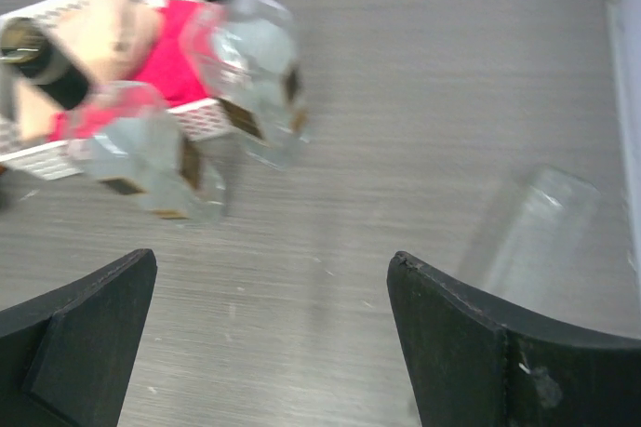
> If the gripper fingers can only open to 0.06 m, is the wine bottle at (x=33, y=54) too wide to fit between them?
no
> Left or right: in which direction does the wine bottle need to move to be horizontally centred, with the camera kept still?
right
